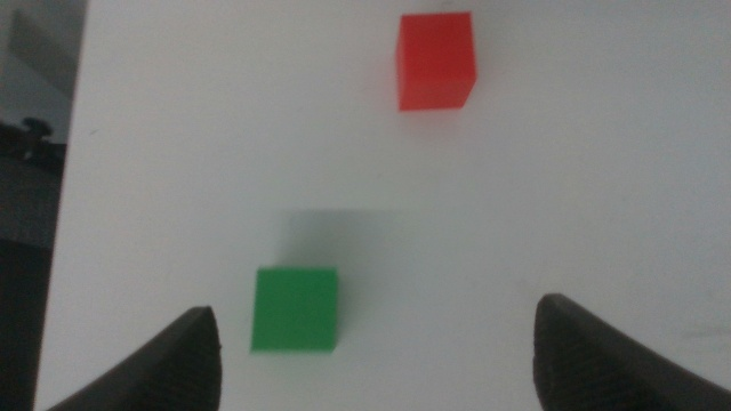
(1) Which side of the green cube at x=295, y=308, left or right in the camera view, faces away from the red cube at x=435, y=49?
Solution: Left
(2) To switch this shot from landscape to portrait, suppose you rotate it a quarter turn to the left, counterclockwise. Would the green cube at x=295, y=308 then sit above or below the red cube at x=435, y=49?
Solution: Below
